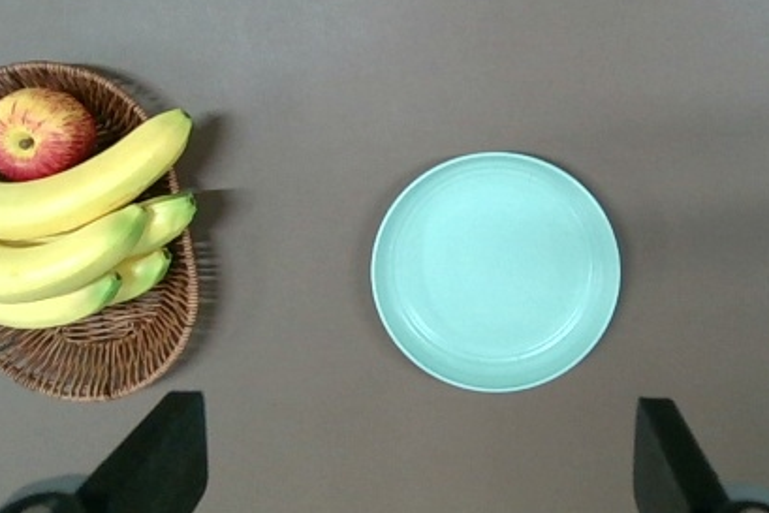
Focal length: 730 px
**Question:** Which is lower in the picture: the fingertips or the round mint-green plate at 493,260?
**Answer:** In the picture, the fingertips appear lower than the round mint-green plate at 493,260.

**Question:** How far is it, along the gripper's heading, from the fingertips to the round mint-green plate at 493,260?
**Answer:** Around 43.5 cm to go.

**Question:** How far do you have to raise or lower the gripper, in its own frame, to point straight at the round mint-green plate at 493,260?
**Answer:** It's 5.5 cm down.

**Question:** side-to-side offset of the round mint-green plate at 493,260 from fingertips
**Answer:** That's 3.0 cm right.

